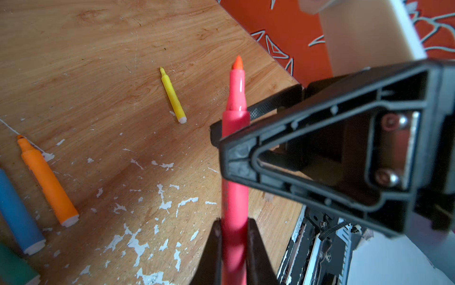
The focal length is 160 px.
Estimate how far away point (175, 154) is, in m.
0.269
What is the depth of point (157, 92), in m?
0.303
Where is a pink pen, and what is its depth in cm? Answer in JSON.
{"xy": [236, 115], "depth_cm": 7.9}
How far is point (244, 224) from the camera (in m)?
0.083
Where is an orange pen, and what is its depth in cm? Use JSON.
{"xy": [67, 214], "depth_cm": 18.1}
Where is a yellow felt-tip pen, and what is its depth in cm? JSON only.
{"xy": [179, 112], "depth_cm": 29.0}
